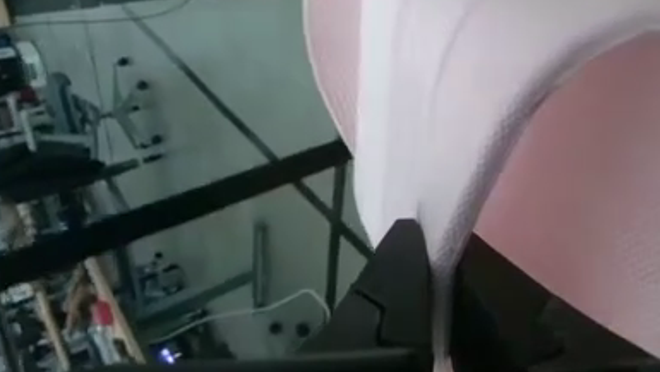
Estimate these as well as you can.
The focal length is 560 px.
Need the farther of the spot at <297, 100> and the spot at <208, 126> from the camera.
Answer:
the spot at <208, 126>
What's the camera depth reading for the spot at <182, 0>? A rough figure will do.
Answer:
2.8 m
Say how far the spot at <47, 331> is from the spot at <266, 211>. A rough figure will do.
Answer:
1.9 m
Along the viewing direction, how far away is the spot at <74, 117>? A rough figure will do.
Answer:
3.7 m
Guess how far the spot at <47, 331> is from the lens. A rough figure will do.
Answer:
3.6 m
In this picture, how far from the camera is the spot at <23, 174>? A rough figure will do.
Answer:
3.4 m
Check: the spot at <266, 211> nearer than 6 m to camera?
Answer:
yes
